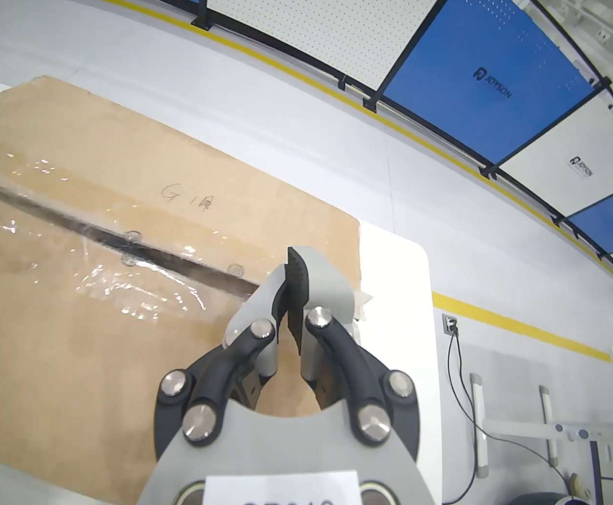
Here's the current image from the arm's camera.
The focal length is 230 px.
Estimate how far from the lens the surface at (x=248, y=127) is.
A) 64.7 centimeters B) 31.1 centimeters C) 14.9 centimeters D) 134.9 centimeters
D

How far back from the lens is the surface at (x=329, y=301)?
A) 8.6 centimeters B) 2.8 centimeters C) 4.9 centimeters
A

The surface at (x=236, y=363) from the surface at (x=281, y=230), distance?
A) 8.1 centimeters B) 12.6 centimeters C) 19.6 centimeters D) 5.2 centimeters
B

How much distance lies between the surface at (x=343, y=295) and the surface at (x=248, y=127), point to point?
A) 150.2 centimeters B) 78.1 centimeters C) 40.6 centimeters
A

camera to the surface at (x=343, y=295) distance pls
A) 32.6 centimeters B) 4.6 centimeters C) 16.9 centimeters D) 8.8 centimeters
D

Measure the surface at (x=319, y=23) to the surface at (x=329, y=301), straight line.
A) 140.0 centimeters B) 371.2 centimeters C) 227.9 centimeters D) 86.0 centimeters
C

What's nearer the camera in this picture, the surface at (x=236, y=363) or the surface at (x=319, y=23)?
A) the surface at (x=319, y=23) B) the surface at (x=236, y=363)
B

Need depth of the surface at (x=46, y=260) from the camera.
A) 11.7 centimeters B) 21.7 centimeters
A

